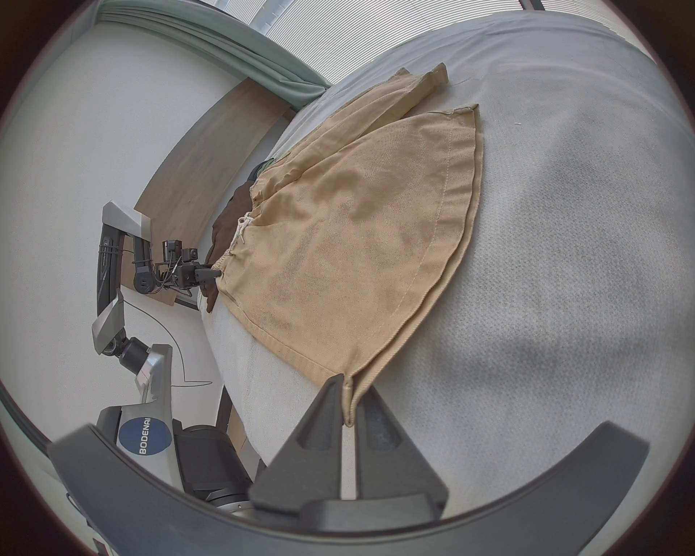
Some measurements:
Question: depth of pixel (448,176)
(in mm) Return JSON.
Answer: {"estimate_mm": 104}

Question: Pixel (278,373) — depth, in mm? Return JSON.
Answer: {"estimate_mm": 153}

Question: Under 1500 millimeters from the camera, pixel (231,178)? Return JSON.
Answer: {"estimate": true}

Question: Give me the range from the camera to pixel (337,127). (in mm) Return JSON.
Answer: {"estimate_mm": 205}

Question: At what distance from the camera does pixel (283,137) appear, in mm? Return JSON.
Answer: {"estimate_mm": 781}

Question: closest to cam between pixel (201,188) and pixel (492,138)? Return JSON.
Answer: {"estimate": "pixel (492,138)"}

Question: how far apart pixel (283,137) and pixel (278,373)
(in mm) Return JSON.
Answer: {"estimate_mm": 1046}

